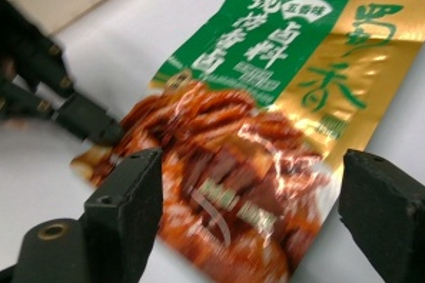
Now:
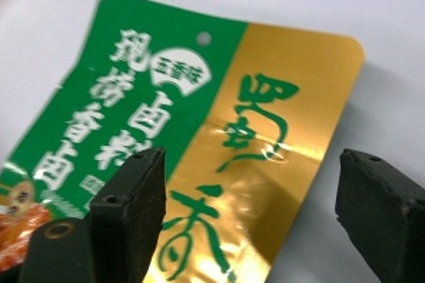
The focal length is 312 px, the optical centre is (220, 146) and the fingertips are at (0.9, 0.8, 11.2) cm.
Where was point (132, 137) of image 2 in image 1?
[272, 44]
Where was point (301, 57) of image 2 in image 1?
out of view
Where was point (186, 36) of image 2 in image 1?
out of view
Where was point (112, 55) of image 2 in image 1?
[249, 5]
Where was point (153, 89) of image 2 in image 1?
[285, 21]
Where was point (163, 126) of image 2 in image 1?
[296, 38]
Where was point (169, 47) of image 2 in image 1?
out of view
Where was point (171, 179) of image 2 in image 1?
[307, 62]
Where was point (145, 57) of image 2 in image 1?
[277, 5]
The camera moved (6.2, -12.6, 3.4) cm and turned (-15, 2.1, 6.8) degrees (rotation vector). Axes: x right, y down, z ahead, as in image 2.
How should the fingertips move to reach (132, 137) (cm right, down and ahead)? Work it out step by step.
Match in image 1: (272, 44)
Lens distortion: small
With the camera's turn undone = (272, 44) rotated by (15, -2.1, -6.8) degrees = (247, -62)
Disparity in y = -62 - 137 = -199 px
Pixels from centre = -62 - 146 = -208 px
Depth = (focal length × move down - pixels from centre × move ahead) / disparity = (312 × (-12.6) - (-208) × 3.4) / (-199) = (-3931.2 - (-707.2)) / (-199) = -3224 / (-199) = 16.2 cm
Right of the camera = (x - centre x) × depth / focal length = (132 - 220) × 16.2 / 312 = -4.6 cm
Down from the camera = (y - centre y) × depth / focal length = (137 - 146) × 16.2 / 312 = -0.5 cm
Offset = (right, down, depth) - fingertips = (-4.6, -0.5, 16.2) - (0.9, 0.8, 11.2) = (-5.5, -1.3, 5.0) cm
Between the fingers? no
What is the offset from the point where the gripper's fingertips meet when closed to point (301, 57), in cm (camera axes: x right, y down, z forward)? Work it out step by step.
Match in image 1: out of view, so can't triangulate
Depth ≈ 13.9 cm
Right of the camera = (x - centre x) × depth / focal length = (301 - 220) × 13.9 / 312 = 3.6 cm
Down from the camera = (y - centre y) × depth / focal length = (57 - 146) × 13.9 / 312 = -4.0 cm
Offset = (right, down, depth) - fingertips = (3.6, -4.0, 13.9) - (0.9, 0.8, 11.2) = (2.7, -4.8, 2.7) cm
Between the fingers? no
